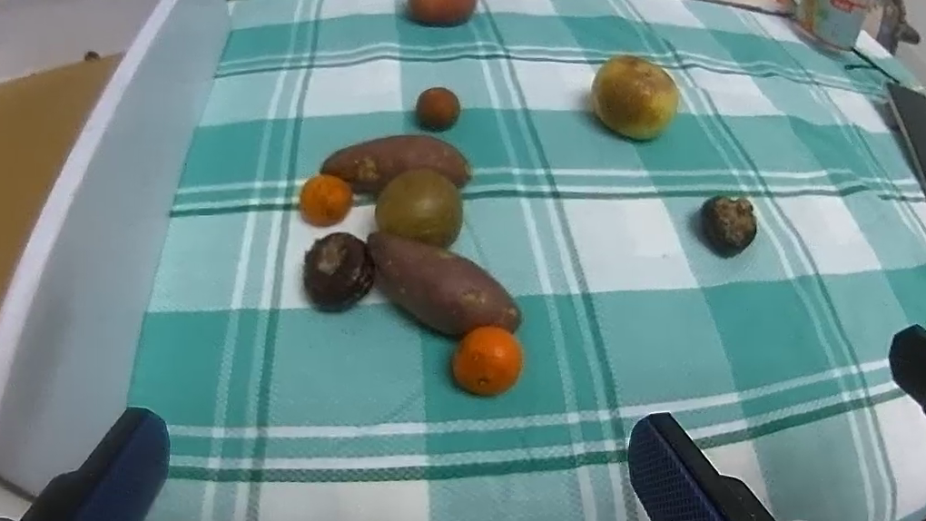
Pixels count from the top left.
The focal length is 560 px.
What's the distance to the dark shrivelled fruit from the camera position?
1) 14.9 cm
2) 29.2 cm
2
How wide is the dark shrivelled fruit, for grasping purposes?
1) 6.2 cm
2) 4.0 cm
2
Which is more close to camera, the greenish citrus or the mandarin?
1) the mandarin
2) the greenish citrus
1
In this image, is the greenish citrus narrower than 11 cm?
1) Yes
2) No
1
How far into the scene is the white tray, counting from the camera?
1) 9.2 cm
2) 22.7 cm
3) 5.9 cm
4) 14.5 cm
2
